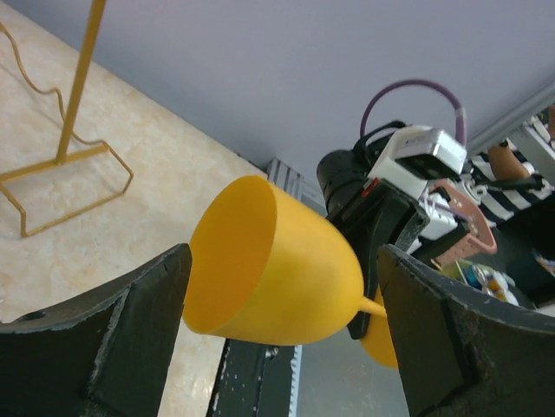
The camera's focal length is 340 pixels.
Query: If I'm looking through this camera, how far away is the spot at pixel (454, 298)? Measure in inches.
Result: 3.4in.
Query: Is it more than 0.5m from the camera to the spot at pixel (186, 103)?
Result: Yes.
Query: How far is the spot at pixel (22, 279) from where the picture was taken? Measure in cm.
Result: 38.0cm.
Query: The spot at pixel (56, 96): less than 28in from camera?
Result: Yes.
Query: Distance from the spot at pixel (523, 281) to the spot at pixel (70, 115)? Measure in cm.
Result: 434.1cm.
